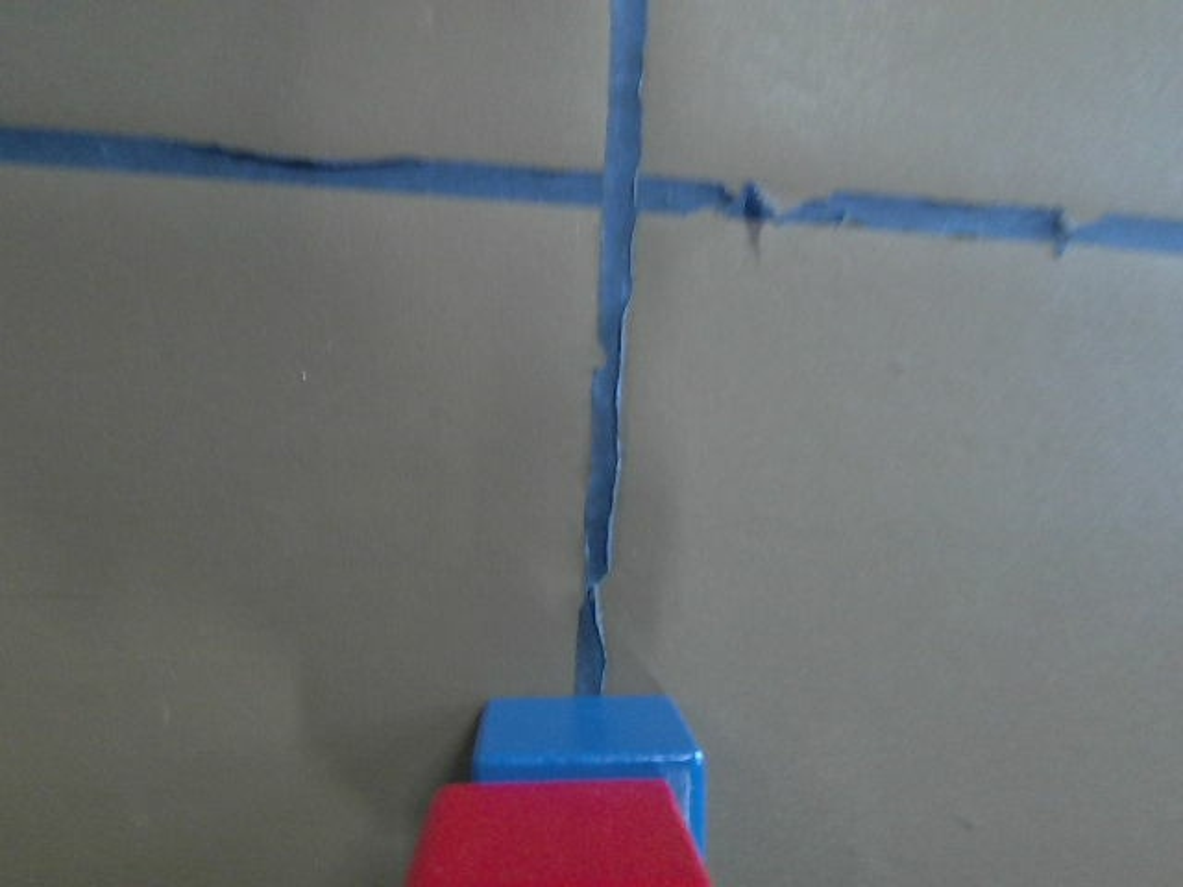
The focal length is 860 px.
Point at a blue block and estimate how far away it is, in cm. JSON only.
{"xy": [605, 753], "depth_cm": 18.2}
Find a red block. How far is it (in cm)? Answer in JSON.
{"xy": [614, 832], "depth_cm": 15.5}
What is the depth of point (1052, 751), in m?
0.238
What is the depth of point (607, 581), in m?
0.229
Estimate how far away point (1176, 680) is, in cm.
24.1
